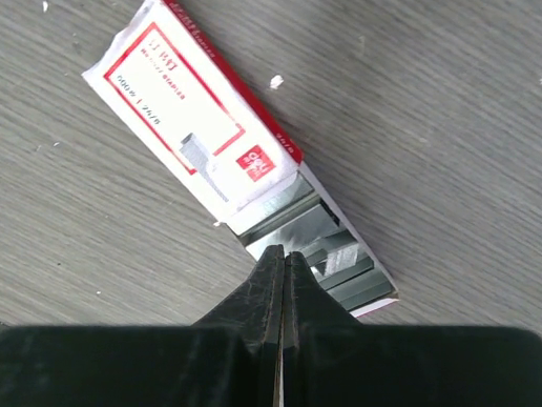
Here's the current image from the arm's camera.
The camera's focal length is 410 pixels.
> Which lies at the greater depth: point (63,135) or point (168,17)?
point (63,135)
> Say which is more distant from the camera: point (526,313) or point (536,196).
point (526,313)
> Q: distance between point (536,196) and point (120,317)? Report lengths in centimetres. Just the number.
19.0
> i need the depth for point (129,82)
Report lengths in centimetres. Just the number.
13.4
